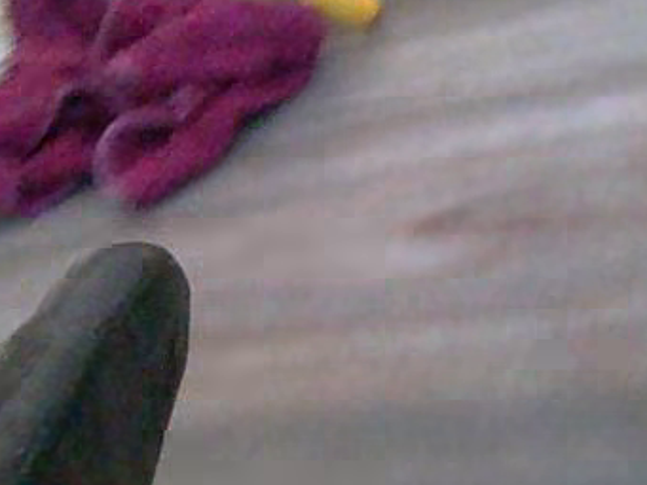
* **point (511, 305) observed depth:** 6 in.
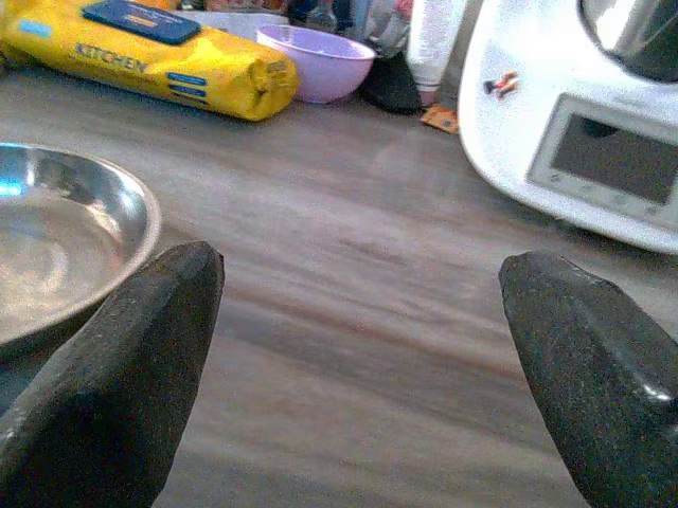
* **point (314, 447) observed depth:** 6 in.
